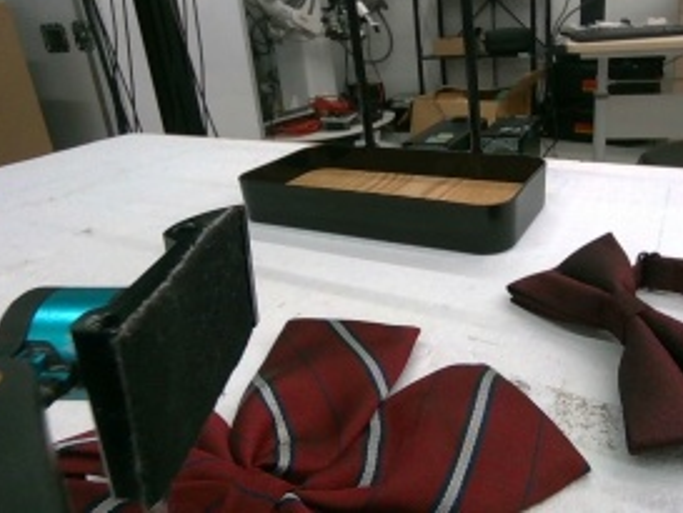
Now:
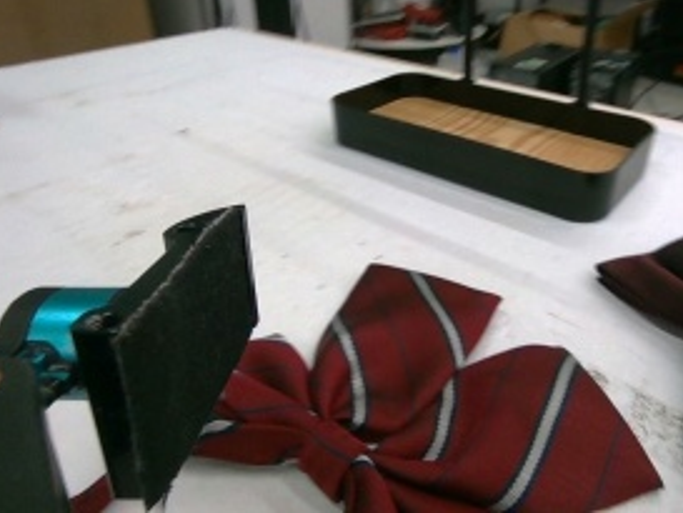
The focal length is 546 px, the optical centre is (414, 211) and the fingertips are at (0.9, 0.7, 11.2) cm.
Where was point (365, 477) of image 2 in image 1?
[293, 511]
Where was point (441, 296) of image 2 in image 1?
[361, 337]
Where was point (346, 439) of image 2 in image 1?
[271, 481]
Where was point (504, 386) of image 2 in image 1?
[428, 408]
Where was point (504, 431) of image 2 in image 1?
[432, 448]
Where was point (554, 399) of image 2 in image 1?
[477, 410]
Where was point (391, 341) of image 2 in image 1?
[314, 386]
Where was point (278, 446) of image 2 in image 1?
[201, 504]
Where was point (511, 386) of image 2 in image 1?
[435, 406]
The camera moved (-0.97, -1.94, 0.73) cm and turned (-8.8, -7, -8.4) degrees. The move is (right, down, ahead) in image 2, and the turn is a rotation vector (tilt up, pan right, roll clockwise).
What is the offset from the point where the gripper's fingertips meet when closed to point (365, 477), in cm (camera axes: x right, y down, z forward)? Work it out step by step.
In image 1: (293, 511)
Lens distortion: small
Corrected for the turn = (293, 511) rotated by (8.8, 7, 8.4) degrees = (334, 391)
Disparity in y = 391 - 477 = -86 px
Pixels from centre = 391 - 211 = 180 px
Depth = (focal length · move down - pixels from centre · move ahead) / disparity = (546 · (-1.94) - 180 · 0.73) / (-86) = (-1059.24 - 131.4) / (-86) = -1190.64 / (-86) = 13.8 cm
Right of the camera = (x - centre x) · depth / focal length = (365 - 414) · 13.8 / 546 = -1.2 cm
Down from the camera = (y - centre y) · depth / focal length = (477 - 211) · 13.8 / 546 = 6.7 cm
From the fingertips = (right, down, depth) - fingertips = (-1.2, 6.7, 13.8) - (0.9, 0.7, 11.2) = (-2.1, 6.0, 2.6) cm
Between the fingers? no
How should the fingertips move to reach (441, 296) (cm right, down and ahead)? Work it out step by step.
In image 1: (361, 337)
Lens distortion: small
Corrected for the turn = (361, 337) rotated by (8.8, 7, 8.4) degrees = (417, 247)
Disparity in y = 247 - 296 = -49 px
Pixels from centre = 247 - 211 = 36 px
Depth = (focal length · move down - pixels from centre · move ahead) / disparity = (546 · (-1.94) - 36 · 0.73) / (-49) = (-1059.24 - 26.28) / (-49) = -1085.52 / (-49) = 22.2 cm
Right of the camera = (x - centre x) · depth / focal length = (441 - 414) · 22.2 / 546 = 1.1 cm
Down from the camera = (y - centre y) · depth / focal length = (296 - 211) · 22.2 / 546 = 3.5 cm
From the fingertips = (right, down, depth) - fingertips = (1.1, 3.5, 22.2) - (0.9, 0.7, 11.2) = (0.2, 2.8, 11.0) cm
Between the fingers? no
